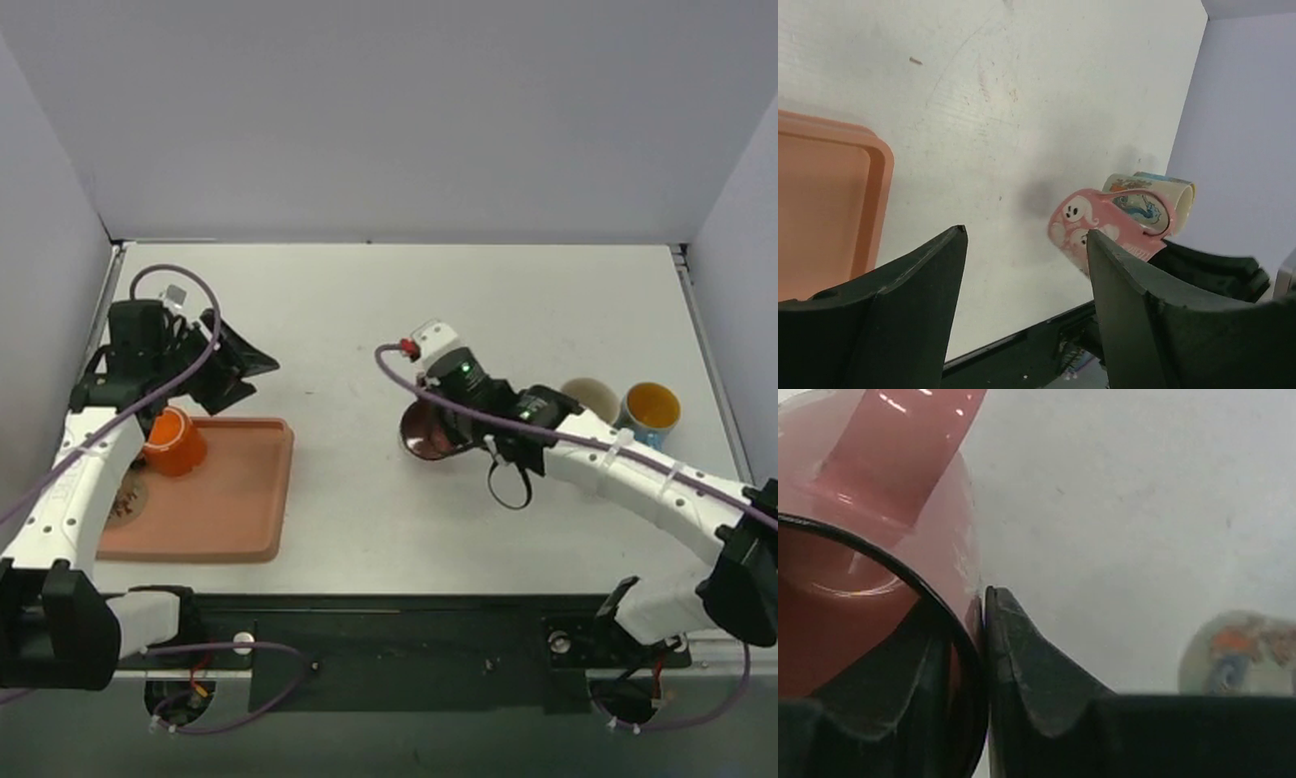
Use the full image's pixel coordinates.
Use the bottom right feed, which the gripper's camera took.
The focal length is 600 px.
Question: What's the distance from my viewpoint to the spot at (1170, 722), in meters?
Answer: 0.035 meters from the camera.

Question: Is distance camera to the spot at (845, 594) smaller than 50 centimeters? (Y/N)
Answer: Y.

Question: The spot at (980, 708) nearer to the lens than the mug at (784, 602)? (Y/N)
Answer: Y.

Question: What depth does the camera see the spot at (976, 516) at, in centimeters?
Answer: Depth: 29.4 centimeters.

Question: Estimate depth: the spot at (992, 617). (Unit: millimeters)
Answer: I'd say 119 millimeters.

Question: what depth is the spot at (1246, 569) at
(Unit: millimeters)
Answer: Roughly 345 millimeters.

